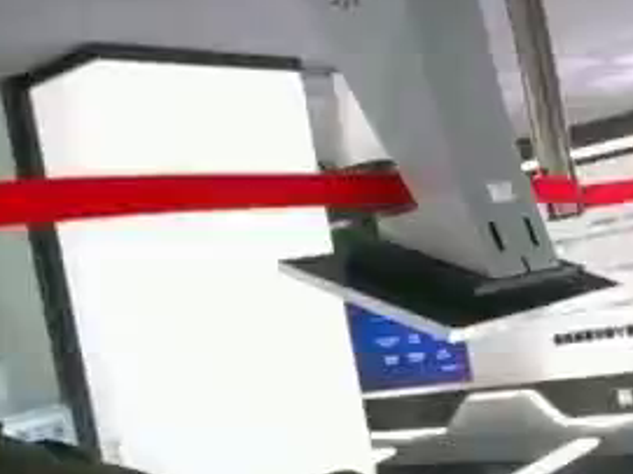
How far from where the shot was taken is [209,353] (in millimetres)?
3633

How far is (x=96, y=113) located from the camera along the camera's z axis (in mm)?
3508

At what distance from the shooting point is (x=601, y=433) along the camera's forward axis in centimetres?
738.0

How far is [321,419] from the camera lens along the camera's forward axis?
3924 mm

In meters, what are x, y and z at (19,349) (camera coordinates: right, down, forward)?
(-1.016, 0.401, 3.770)

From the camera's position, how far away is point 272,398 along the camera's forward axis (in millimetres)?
3790

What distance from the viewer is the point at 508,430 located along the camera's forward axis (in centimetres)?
791.0

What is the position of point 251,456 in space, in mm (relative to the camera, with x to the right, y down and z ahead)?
(-217, 788, 3674)

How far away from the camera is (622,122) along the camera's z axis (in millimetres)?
6963

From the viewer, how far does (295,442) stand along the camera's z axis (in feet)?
12.530

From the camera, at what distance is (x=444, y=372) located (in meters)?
8.364

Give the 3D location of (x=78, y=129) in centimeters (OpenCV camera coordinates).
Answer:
(-76.5, -35.2, 356.4)

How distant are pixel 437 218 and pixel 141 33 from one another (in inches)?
87.19

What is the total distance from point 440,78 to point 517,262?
28.4 cm

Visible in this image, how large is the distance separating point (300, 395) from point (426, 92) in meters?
2.593
